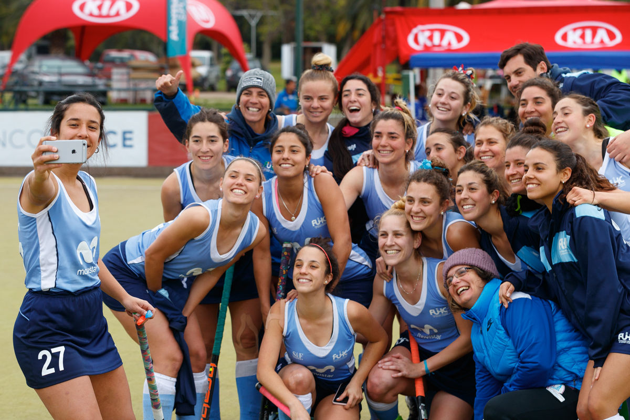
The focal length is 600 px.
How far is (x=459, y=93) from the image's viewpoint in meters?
4.27

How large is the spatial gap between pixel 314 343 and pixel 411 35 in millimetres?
8221

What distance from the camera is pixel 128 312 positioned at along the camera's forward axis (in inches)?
118

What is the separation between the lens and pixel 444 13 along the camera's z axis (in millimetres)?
10750

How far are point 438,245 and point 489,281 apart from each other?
19.8 inches

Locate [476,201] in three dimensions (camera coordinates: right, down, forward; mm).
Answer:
(879, -47, 3258)

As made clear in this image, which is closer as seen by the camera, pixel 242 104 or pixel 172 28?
pixel 242 104

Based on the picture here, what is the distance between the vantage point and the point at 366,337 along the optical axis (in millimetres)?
3436

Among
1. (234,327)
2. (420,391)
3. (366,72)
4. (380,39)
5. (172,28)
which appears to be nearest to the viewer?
(420,391)

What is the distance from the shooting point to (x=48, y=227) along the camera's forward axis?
260cm

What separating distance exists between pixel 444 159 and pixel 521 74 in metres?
1.03

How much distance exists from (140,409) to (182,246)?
133cm

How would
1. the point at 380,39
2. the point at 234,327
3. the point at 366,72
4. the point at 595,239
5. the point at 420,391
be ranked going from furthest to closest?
1. the point at 366,72
2. the point at 380,39
3. the point at 234,327
4. the point at 420,391
5. the point at 595,239

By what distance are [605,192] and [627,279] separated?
1.31 ft

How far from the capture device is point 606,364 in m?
2.60

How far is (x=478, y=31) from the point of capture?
10727 millimetres

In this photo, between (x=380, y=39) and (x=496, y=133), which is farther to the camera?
(x=380, y=39)

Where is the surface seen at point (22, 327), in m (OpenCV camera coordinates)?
(-1.28, 0.52, 2.63)

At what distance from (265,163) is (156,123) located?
827 cm

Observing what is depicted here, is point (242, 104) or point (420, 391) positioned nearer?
point (420, 391)

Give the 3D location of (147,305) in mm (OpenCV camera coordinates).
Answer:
(-844, 484, 3029)

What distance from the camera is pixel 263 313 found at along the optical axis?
12.1 ft

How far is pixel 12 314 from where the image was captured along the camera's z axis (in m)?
5.41
